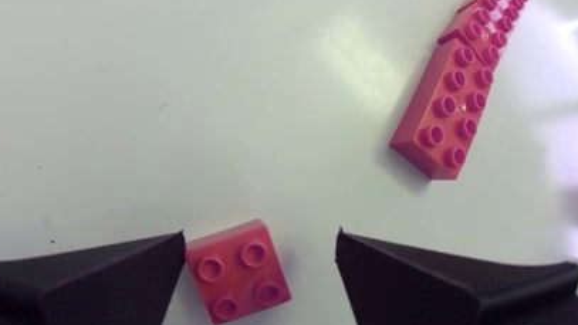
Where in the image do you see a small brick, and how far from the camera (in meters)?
(237, 270), 0.111 meters

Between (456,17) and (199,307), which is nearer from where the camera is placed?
(199,307)

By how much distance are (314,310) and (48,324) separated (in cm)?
11.5

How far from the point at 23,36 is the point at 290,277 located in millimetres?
172

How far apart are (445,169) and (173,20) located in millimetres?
136

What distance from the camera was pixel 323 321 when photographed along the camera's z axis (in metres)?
0.14

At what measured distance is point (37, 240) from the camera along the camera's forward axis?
0.11 meters

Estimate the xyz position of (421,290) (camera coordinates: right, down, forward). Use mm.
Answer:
(32, 30, 67)

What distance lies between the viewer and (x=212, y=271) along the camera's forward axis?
109mm

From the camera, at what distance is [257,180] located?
132mm

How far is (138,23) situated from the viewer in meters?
0.12

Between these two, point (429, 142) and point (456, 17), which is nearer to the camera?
point (429, 142)

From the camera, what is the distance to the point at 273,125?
0.13 metres

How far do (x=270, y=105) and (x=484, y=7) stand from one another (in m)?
0.14

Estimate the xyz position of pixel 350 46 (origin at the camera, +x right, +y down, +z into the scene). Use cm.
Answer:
(2.9, -5.4, 14.3)

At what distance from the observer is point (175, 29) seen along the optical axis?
125 mm

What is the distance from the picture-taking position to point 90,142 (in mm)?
116

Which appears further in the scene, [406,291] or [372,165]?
[372,165]
